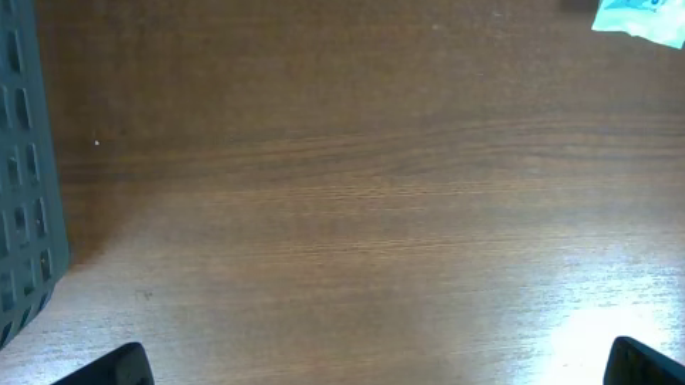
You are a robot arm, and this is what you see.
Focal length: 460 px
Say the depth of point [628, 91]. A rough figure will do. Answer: Around 37 cm.
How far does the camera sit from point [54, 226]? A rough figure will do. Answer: That's 37 cm.
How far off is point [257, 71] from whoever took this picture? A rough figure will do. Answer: Approximately 37 cm.
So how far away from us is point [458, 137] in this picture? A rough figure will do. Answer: About 38 cm from the camera.
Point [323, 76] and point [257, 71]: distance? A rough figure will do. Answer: It comes to 5 cm.
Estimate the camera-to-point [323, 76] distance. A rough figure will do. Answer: The camera is 37 cm from point [323, 76].
